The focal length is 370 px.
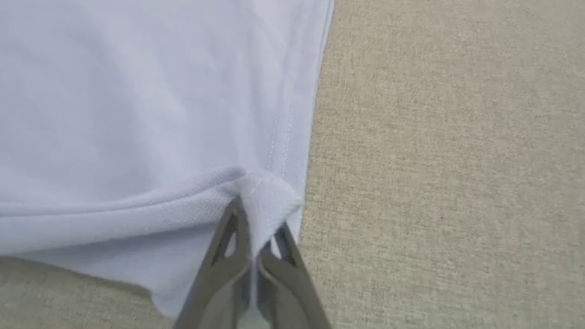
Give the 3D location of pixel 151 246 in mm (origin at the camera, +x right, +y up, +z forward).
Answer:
(-53, -31, 134)

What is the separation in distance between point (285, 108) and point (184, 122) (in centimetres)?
4.8

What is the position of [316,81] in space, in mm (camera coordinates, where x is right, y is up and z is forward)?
(12, 42, 194)

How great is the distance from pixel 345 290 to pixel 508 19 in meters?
0.215

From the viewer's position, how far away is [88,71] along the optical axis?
0.586ft

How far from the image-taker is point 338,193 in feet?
0.525

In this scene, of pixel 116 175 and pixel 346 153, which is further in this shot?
pixel 346 153

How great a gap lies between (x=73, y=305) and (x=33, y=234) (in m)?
0.030

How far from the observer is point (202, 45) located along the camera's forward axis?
0.201 meters

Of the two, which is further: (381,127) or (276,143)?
(381,127)

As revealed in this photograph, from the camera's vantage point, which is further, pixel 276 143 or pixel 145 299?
pixel 276 143

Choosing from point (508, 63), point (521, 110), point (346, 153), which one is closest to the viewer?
point (346, 153)

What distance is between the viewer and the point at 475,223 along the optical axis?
0.159 metres

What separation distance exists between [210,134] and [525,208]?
13.6 cm

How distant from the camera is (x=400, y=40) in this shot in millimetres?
229

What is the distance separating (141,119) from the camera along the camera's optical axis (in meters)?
0.163

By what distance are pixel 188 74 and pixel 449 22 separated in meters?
0.165

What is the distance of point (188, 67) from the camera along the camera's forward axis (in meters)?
0.190

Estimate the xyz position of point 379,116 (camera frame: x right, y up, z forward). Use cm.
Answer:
(4.1, 2.3, 18.9)

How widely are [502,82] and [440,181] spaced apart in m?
0.082

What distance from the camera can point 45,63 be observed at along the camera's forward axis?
0.589ft

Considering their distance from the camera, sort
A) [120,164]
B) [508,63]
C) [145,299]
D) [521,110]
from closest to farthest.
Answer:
[145,299] → [120,164] → [521,110] → [508,63]

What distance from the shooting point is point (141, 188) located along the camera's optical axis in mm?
143
